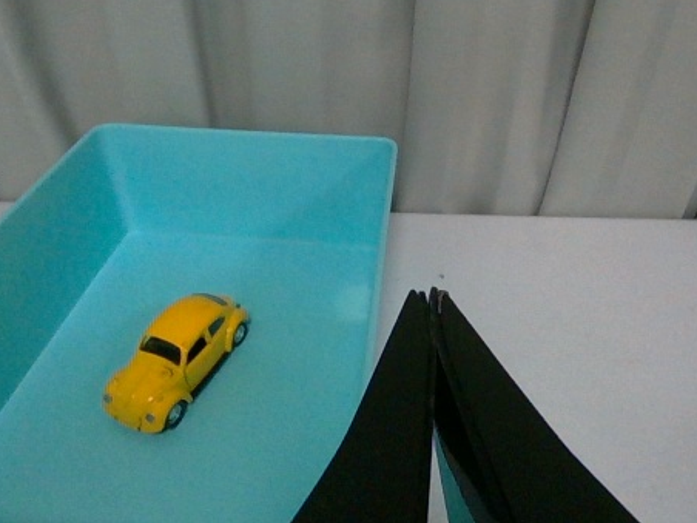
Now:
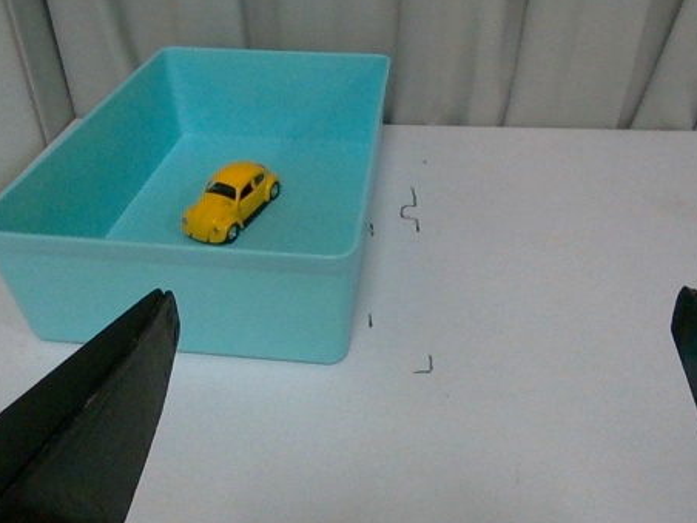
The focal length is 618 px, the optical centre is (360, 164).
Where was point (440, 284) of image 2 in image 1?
hidden
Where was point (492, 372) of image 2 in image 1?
hidden
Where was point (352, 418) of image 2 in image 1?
hidden
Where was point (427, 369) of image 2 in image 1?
hidden
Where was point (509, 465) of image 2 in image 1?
hidden
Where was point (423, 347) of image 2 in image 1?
hidden
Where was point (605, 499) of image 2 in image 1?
out of view
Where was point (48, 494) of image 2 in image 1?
on the gripper
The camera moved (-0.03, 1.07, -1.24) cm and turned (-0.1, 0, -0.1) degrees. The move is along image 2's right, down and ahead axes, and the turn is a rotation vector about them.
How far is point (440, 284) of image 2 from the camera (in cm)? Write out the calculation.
In image 1: hidden, so can't triangulate
Depth ≈ 47.6 cm
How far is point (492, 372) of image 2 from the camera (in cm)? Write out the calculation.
In image 1: hidden, so can't triangulate
Depth ≈ 40.6 cm
